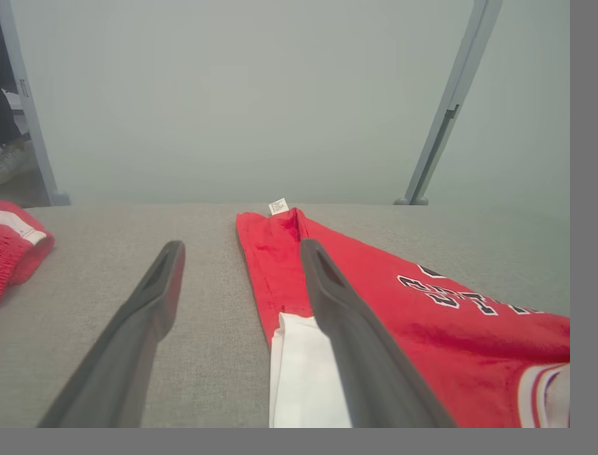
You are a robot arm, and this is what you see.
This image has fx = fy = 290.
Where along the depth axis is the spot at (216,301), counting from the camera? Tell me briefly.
27.5 cm, roughly.
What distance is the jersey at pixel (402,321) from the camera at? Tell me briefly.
It's about 25.6 cm away.
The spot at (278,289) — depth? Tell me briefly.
Looks like 28.9 cm.
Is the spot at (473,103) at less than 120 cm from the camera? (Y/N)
Y.
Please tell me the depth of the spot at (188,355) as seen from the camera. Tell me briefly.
About 22.3 cm from the camera.
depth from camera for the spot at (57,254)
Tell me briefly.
Around 30.3 cm.
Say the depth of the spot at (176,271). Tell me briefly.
About 8.5 cm from the camera.
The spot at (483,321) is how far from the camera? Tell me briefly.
Looks like 26.2 cm.
